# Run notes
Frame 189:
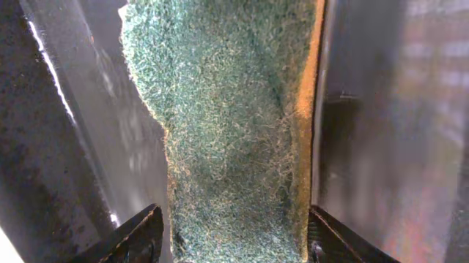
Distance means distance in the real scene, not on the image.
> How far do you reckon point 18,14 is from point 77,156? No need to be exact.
6 centimeters.
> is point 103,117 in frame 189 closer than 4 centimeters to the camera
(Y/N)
N.
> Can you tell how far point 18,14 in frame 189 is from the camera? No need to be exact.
9 centimeters.
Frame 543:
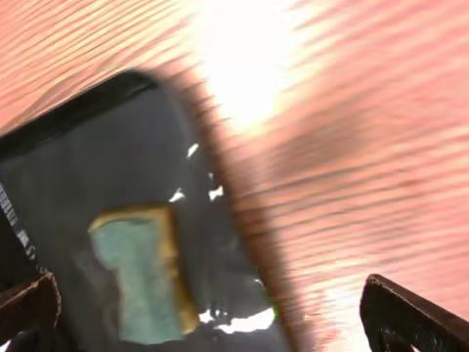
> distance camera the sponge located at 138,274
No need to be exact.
21 centimeters.
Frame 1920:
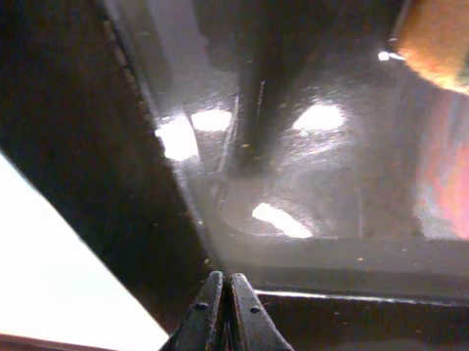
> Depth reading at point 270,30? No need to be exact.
7 centimeters.
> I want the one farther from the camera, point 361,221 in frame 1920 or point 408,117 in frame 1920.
Point 361,221 in frame 1920.
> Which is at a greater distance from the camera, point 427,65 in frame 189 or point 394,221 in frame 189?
Point 394,221 in frame 189.
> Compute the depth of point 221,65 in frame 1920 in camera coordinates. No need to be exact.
8 centimeters.
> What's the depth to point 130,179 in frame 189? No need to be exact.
11 centimeters.
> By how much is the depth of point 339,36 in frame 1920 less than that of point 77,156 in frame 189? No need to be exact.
4 centimeters.
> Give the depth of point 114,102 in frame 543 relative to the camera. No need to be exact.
20 centimeters.
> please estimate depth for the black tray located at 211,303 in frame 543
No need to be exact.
23 centimeters.
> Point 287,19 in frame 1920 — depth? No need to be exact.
7 centimeters.
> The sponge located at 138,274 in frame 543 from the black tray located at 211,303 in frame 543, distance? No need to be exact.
6 centimeters.
